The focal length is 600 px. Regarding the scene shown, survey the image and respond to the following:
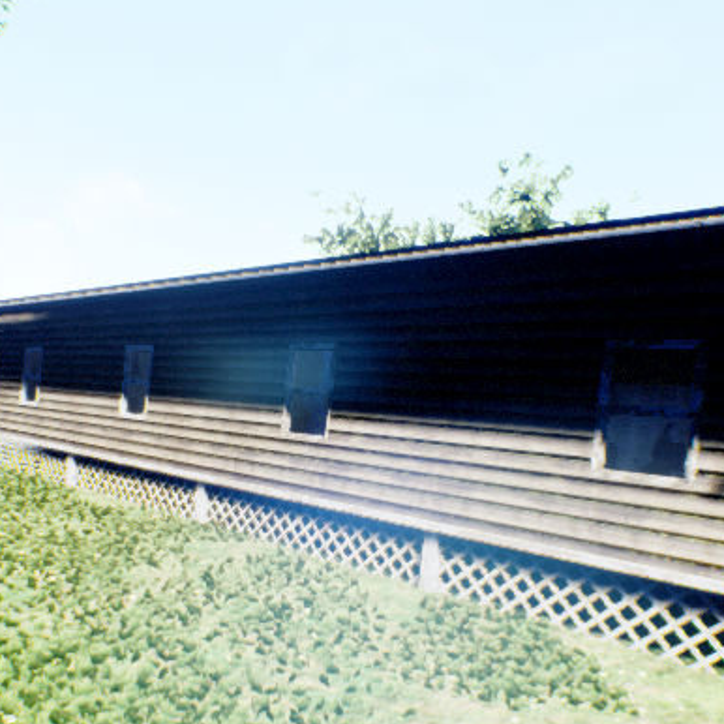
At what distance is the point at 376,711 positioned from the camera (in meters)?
4.34

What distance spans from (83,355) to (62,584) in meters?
8.87

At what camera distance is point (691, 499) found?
6.49 metres

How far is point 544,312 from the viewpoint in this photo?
777 cm

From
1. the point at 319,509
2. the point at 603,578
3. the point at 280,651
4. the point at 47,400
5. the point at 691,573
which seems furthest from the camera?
the point at 47,400

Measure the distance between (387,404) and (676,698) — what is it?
4.96 m

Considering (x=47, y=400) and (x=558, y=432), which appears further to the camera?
(x=47, y=400)

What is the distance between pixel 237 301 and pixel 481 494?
5.89 meters

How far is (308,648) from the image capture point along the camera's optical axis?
5343 mm

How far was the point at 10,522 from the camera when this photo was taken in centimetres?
912

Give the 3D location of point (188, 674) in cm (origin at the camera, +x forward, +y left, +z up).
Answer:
(448, 139, -250)

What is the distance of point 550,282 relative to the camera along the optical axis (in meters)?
7.80

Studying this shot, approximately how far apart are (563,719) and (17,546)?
7.05 m

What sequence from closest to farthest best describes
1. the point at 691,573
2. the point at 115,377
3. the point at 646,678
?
the point at 646,678, the point at 691,573, the point at 115,377

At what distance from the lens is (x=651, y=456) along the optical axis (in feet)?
52.2

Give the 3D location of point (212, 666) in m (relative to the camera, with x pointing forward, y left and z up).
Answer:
(4.78, 1.27, -2.60)

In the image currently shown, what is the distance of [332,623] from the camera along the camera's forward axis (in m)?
6.12

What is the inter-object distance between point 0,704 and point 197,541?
586 centimetres

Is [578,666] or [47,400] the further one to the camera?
[47,400]

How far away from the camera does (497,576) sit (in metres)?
9.47

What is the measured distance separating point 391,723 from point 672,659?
12.6 feet

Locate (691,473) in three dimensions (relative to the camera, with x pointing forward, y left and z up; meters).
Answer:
(6.53, -3.46, -1.21)
